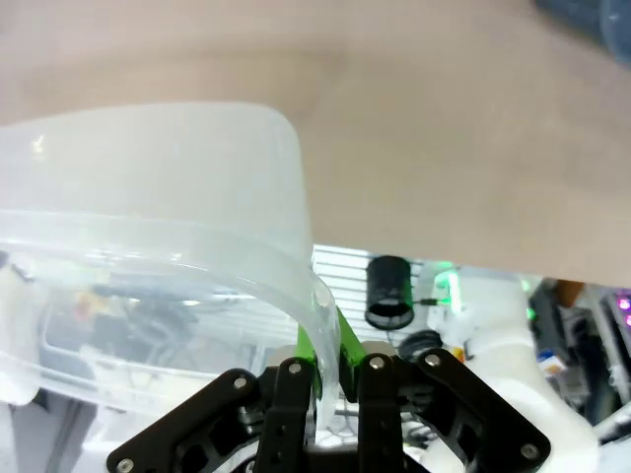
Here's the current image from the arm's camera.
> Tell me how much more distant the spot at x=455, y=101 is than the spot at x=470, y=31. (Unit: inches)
about 1.7 inches
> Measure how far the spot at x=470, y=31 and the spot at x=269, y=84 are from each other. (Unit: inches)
about 6.9 inches
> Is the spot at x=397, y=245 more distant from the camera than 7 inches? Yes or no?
yes
